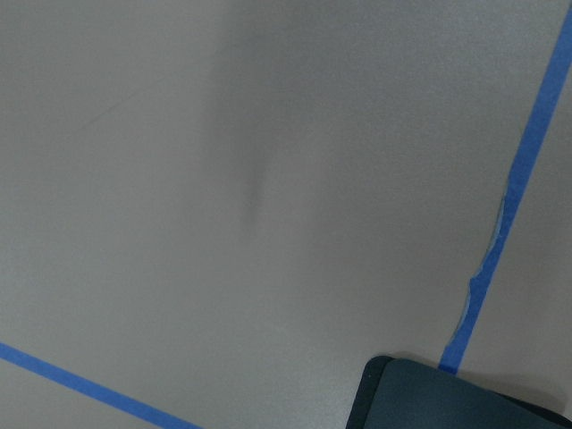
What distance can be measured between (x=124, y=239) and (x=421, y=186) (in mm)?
176

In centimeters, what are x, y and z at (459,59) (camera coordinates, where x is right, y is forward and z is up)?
(8.9, 21.2, 7.9)

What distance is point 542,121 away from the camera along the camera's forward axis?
0.207 meters

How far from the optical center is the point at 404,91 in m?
0.218

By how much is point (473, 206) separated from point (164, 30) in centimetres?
19.8

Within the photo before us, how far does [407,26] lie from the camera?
215 millimetres

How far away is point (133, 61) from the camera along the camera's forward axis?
0.244 meters

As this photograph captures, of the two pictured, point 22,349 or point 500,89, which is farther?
point 22,349

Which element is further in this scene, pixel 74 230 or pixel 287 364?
pixel 74 230

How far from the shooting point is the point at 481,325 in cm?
21.8

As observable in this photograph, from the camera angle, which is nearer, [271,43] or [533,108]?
[533,108]

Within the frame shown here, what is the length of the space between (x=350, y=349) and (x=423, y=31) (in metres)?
0.175

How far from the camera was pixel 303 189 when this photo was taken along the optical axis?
231 millimetres

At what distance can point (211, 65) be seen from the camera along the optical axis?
23.5cm

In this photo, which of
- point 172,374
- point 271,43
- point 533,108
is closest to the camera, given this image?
point 533,108

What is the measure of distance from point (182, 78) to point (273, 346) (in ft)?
0.539

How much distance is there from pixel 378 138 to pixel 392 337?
0.358 feet

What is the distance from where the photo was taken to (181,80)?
0.239 metres

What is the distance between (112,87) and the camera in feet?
0.812

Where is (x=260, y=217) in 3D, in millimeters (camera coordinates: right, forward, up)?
(-15, 236, -3)

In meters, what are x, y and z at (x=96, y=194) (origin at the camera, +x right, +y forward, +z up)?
(-0.117, 0.254, 0.012)

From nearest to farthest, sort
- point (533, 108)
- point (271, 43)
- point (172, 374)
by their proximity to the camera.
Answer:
point (533, 108)
point (271, 43)
point (172, 374)

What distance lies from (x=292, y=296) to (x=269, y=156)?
0.264ft
